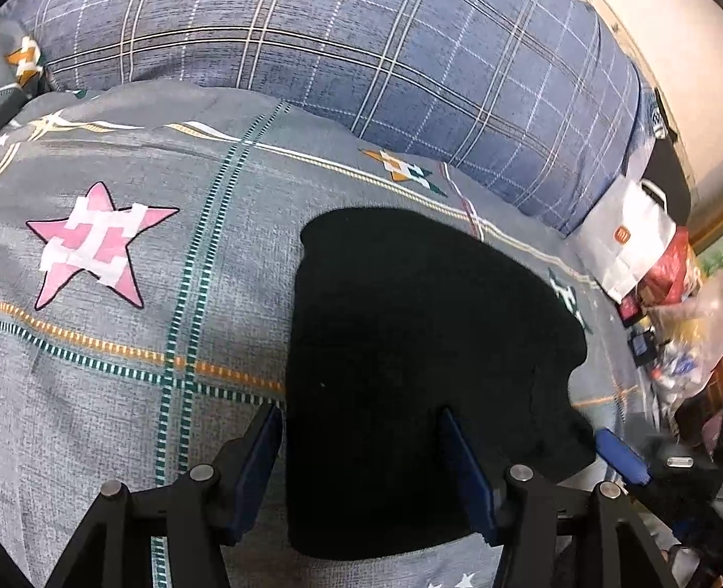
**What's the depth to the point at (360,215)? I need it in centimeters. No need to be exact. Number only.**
22

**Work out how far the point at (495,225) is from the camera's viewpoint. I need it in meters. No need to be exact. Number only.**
0.35

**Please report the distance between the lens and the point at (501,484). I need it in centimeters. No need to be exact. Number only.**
7

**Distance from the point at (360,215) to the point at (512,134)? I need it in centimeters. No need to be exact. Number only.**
34

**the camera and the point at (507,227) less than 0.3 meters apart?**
No

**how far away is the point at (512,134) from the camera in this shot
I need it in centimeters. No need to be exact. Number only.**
40

